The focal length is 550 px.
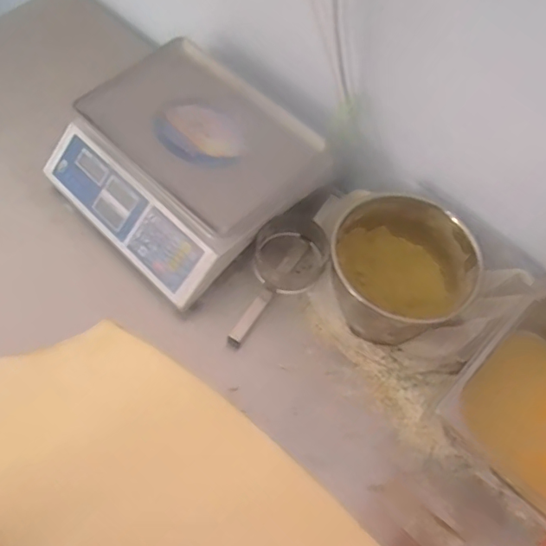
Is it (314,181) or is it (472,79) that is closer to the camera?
(472,79)

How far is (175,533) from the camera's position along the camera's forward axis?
2.173 ft

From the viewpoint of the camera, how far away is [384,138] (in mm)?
806

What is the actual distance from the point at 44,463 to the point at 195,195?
0.408 m

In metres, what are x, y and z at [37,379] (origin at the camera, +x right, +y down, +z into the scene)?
(-0.322, 0.146, 0.724)

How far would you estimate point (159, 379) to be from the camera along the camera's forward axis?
0.750 meters

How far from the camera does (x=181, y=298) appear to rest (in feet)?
2.506

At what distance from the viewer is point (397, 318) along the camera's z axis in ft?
2.383

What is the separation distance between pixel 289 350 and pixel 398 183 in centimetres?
29.8

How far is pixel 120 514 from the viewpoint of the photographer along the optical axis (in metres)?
0.668

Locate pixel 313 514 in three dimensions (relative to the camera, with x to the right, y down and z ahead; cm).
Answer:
(5.0, 30.2, 69.8)

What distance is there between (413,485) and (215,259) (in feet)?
1.272

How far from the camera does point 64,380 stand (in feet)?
2.394

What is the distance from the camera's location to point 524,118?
714 mm

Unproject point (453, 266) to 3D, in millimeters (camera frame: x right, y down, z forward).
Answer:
(256, -9, 808)

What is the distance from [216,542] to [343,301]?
13.84 inches

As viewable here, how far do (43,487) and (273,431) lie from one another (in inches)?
11.88

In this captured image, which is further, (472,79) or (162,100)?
(162,100)

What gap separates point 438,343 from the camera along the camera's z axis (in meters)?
0.755

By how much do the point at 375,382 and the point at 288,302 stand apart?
6.51 inches

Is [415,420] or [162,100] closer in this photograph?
[415,420]
